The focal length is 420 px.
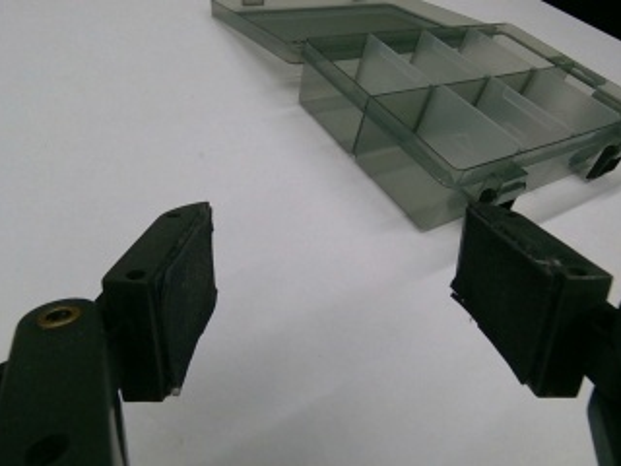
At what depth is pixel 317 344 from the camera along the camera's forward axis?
160 mm

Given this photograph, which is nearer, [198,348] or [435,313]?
[198,348]

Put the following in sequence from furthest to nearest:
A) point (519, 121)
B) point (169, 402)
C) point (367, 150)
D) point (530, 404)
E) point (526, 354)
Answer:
1. point (519, 121)
2. point (367, 150)
3. point (530, 404)
4. point (169, 402)
5. point (526, 354)

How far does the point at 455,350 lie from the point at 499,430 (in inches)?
1.25

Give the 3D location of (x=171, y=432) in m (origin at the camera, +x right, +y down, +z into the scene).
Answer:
(-0.043, 0.062, 0.130)

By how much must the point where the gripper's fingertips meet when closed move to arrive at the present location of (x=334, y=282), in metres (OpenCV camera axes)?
(0.000, 0.019, 0.070)

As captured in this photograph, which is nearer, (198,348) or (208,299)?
(208,299)

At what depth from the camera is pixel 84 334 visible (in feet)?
0.213

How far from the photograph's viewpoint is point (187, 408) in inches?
5.34

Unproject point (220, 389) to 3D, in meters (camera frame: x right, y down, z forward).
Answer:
(-0.030, 0.053, 0.142)

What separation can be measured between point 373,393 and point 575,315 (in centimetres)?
9.2

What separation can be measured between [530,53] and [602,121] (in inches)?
3.91

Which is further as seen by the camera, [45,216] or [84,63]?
[84,63]

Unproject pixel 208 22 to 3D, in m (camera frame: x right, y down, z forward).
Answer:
(-0.081, -0.168, 0.334)

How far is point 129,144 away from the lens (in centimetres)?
21.7

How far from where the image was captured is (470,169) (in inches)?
7.19

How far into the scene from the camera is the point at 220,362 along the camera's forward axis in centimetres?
14.8

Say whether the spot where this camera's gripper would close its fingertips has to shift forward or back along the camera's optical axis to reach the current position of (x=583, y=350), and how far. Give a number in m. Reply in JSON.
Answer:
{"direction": "back", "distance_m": 0.038}

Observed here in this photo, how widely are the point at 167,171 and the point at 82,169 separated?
39mm

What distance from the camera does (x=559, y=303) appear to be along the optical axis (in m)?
0.072

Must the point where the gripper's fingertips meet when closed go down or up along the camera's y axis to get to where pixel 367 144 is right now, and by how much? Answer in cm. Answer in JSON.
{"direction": "up", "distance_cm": 4.9}

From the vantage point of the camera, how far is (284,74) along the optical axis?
29.8 cm

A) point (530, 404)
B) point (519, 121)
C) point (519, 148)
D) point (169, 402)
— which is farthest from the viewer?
point (519, 121)

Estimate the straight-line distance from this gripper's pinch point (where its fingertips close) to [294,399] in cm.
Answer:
6.6

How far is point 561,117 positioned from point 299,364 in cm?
24.1

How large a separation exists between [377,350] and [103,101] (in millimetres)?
201

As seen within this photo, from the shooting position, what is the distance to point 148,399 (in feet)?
0.244
